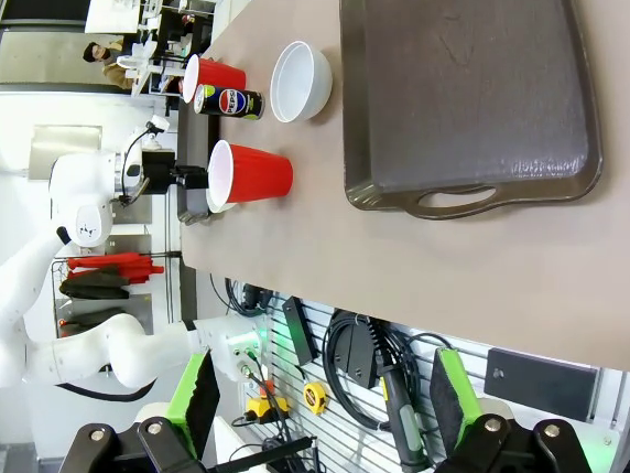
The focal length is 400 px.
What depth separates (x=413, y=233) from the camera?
40.5 cm

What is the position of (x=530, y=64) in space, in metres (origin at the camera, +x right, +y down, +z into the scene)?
(0.177, -0.143, 0.276)

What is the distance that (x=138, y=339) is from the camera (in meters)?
0.876

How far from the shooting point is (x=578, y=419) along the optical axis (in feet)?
1.160

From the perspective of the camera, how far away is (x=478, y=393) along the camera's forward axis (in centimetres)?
48.4

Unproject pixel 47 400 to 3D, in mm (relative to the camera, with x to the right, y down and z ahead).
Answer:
(-2800, 1697, 3271)

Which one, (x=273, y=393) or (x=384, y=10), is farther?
(x=273, y=393)

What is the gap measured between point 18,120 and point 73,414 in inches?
119.82

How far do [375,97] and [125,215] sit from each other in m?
3.827

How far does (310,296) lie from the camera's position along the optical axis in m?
0.571

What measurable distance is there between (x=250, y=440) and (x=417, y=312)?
938 millimetres

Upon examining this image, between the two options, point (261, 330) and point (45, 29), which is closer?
point (261, 330)

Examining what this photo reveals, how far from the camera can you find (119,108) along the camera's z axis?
347.1 cm

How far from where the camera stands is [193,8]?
2.541 meters

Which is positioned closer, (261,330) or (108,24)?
(261,330)

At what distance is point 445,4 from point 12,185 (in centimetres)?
398.7

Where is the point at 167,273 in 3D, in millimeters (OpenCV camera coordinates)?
(-1562, 392, 4041)

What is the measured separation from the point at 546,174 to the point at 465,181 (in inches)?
3.22

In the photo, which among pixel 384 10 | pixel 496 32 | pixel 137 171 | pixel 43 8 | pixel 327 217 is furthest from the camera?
pixel 43 8

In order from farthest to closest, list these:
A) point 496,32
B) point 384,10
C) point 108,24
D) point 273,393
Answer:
point 108,24 > point 273,393 > point 384,10 > point 496,32

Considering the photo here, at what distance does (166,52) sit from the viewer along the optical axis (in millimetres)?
2603

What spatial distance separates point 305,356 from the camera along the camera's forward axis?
2.717 feet

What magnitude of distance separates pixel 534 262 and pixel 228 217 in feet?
2.135
